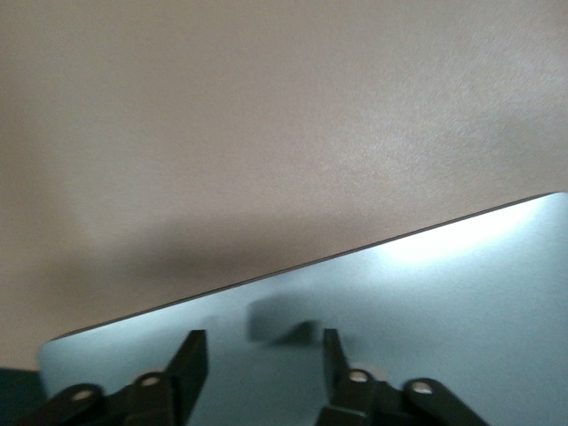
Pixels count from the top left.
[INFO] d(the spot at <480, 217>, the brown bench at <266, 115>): 5 inches.
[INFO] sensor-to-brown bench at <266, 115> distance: 7 inches.
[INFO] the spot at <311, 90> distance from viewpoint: 7 inches.
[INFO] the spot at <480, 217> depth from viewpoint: 7 inches.
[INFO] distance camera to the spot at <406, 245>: 7 inches.
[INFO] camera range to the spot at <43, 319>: 8 inches.
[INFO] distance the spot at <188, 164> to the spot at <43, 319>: 5 inches.
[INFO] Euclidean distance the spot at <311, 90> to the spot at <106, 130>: 5 inches.
